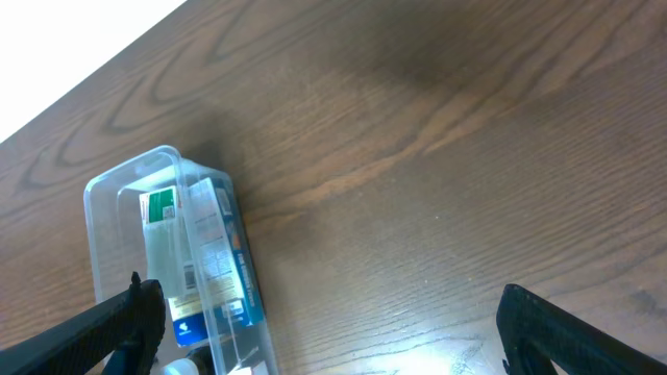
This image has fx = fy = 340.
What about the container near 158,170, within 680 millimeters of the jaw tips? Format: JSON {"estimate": true}
